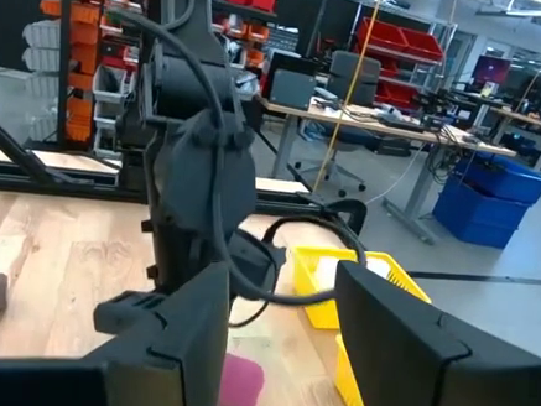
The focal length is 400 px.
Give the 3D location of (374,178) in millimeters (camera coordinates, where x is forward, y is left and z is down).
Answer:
(3764, -943, -220)

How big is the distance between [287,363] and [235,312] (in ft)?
0.291

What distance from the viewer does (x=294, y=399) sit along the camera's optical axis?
0.397m

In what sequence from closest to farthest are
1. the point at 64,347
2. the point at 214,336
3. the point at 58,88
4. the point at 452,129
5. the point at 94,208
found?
the point at 214,336
the point at 64,347
the point at 94,208
the point at 58,88
the point at 452,129

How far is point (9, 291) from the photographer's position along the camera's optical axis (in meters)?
0.415

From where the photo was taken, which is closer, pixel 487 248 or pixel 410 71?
pixel 487 248

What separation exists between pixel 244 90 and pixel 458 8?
421.7 cm

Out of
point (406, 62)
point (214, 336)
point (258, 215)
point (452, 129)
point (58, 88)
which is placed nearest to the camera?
point (214, 336)

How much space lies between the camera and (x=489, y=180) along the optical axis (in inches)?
120.07

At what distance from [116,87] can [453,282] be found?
2.307m

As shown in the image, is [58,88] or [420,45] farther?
[420,45]

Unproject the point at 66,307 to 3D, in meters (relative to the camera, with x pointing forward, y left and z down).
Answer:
(0.419, 0.222, 0.114)

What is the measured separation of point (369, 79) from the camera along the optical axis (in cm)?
331.5

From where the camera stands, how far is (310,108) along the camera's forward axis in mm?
2360

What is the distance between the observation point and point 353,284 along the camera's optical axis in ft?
0.305

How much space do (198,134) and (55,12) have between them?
2.511m

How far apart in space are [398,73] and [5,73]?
13.148 feet

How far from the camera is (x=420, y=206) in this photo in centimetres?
323.0

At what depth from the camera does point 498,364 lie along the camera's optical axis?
5.8 cm

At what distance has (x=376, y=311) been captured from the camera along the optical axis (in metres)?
0.081

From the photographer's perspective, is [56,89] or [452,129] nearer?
[56,89]

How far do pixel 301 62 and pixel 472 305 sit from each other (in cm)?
167.2

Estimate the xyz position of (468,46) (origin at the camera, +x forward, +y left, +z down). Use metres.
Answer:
(5.219, -2.466, -1.959)
